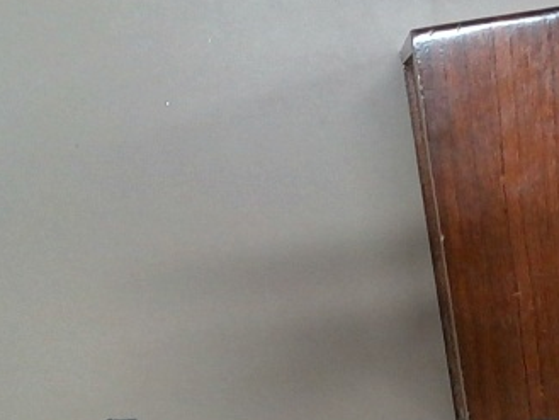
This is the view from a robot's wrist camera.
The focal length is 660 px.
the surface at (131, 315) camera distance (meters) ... 0.616
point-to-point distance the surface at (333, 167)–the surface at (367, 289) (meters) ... 0.113
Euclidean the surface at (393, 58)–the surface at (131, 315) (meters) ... 0.323
